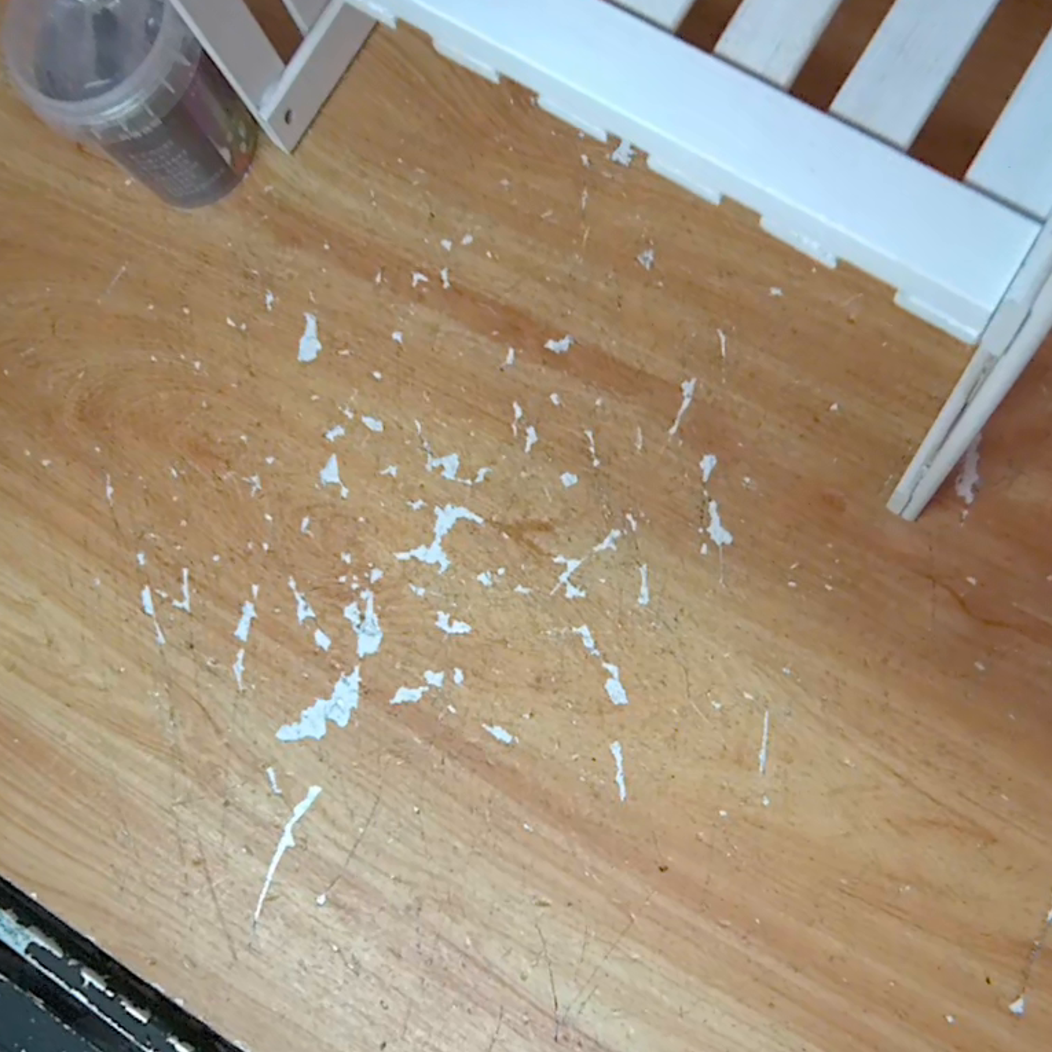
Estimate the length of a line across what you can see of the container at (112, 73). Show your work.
True size ≈ 5.6 cm
Edge pixels: (56, 127), (191, 34)
Size in pixels = √((191 − 56)² + (127 − 34)²) = 164 px
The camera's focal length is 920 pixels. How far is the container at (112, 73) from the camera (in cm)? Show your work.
Depth = focal length × true size / size in pixels = 920 × 5.6 / 164 = 31.4 cm
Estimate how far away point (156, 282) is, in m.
0.38
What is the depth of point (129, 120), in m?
0.33
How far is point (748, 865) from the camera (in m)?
0.32
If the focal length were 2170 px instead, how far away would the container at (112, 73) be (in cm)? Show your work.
Depth = focal length × true size / size in pixels = 2170 × 5.6 / 164 = 74.1 cm
